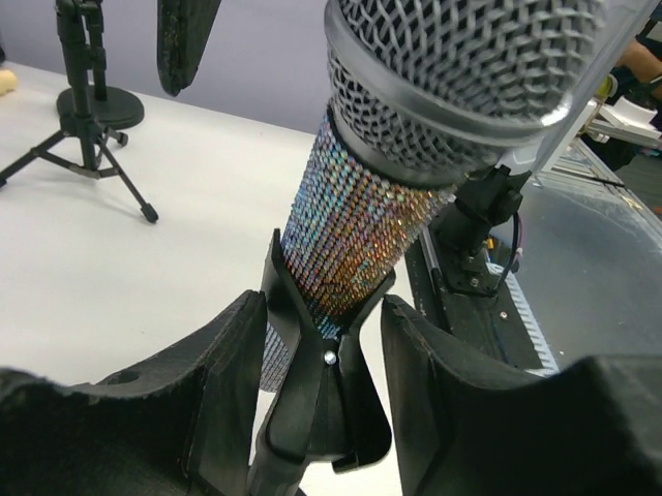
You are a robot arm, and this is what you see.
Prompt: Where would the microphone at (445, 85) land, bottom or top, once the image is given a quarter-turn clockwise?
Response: Bottom.

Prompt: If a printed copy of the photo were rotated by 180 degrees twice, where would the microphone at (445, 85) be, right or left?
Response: Right.

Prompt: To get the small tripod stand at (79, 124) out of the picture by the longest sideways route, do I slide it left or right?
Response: Right.

